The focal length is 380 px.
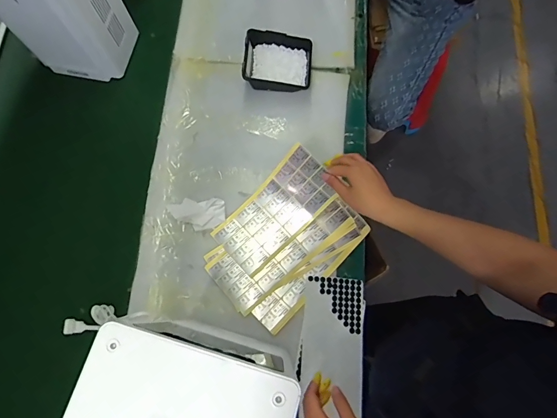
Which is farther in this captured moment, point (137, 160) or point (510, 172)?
point (510, 172)

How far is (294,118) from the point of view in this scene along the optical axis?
80.7 centimetres

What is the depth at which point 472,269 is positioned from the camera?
48.2 cm

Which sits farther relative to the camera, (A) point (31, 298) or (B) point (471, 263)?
(A) point (31, 298)

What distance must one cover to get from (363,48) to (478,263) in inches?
22.60

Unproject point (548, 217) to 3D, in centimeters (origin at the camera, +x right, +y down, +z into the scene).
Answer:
(103.9, 3.4, 144.7)

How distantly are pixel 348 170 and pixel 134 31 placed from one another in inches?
23.73

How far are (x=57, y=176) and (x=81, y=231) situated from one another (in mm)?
137

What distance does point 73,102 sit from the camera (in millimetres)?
862

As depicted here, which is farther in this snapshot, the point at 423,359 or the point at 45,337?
the point at 45,337

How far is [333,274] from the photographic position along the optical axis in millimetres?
705

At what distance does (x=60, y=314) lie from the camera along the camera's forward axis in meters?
0.839

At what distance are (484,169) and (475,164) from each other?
4.4 cm

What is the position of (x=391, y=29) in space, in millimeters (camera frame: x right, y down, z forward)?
(311, -493, 1031)

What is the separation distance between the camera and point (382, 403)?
0.486 m

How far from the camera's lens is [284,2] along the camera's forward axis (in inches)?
34.22

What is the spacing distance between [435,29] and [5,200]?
1.087 m

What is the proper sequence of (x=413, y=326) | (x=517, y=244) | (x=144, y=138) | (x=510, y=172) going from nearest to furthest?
(x=517, y=244)
(x=413, y=326)
(x=144, y=138)
(x=510, y=172)

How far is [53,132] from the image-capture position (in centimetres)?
85.5

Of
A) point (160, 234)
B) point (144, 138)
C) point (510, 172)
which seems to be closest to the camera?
point (160, 234)

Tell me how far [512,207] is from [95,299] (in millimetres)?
1514

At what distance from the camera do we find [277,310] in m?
0.689

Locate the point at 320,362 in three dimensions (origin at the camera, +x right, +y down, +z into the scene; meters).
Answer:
(0.074, 0.271, 0.661)
